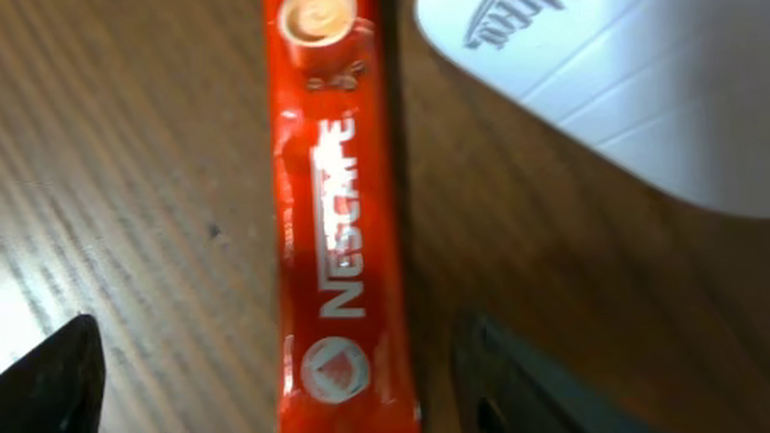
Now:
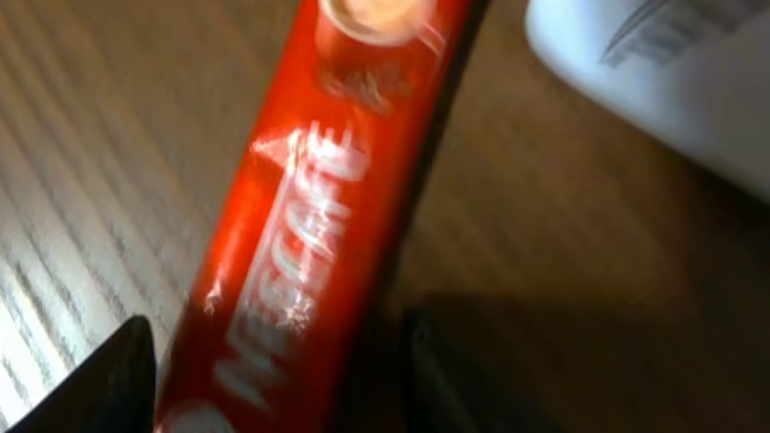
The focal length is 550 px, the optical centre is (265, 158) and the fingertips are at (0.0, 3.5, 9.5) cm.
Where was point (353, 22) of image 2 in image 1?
[309, 36]
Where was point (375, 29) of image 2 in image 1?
[325, 35]
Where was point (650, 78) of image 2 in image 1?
[496, 57]
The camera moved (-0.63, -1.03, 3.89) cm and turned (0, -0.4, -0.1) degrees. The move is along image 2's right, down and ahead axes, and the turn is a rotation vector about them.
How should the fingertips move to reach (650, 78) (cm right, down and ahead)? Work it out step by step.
In image 1: (496, 57)
Lens distortion: small
Corrected for the turn = (496, 57) rotated by (0, 0.4, 0.1) degrees = (501, 57)
Shift in x = 501 - 650 = -149 px
Pixels from centre = 501 - 265 = 236 px
Depth = (focal length * move right - pixels from centre * move ahead) / shift = (550 * (-0.63) - 236 * 3.89) / (-149) = (-346.5 - 918.04) / (-149) = -1264.54 / (-149) = 8.5 cm
Right of the camera = (x - centre x) * depth / focal length = (650 - 265) * 8.5 / 550 = 6.0 cm
Down from the camera = (y - centre y) * depth / focal length = (78 - 158) * 8.5 / 550 = -1.2 cm
From the fingertips = (right, down, depth) - fingertips = (6.0, -1.2, 8.5) - (0.0, 3.5, 9.5) = (6.0, -4.7, -1.0) cm
Between the fingers? no
